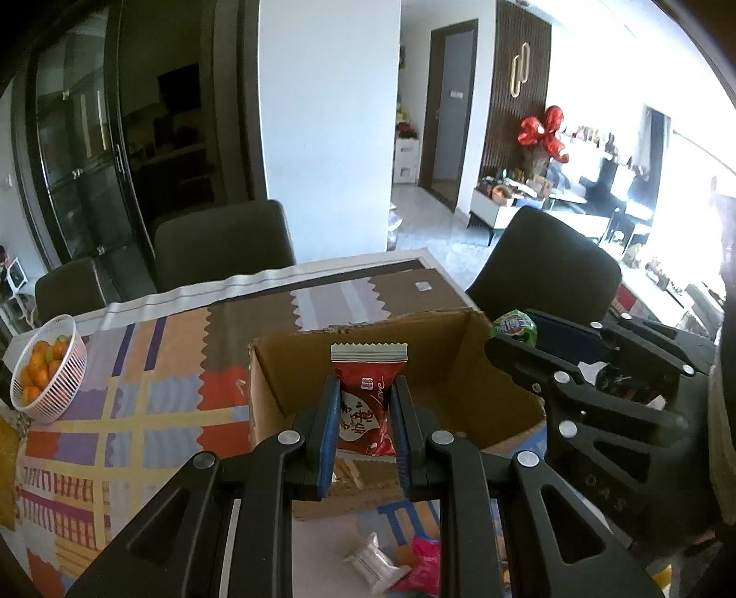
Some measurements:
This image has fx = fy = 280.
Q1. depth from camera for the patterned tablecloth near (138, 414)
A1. 12.3 in

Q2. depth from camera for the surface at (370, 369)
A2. 4.6 in

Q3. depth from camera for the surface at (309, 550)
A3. 8.7 in

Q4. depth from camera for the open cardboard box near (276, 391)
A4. 11.7 in

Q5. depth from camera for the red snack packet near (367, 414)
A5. 4.6 in

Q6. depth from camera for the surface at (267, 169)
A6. 42.1 in

